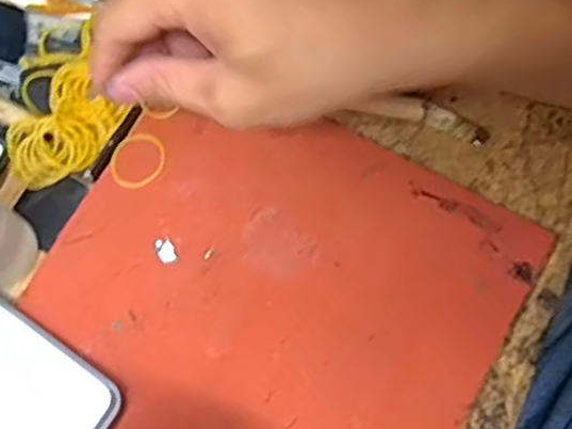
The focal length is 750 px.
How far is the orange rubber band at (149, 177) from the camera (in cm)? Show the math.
Endpoints: (137, 132), (137, 189)
Physical size: about 2.9 cm
Size in the image = 189 - 132 = 57 px
Distance from the camera = focal length * physical size / size in the image = 750 * 2.9 / 57 = 38.2 cm
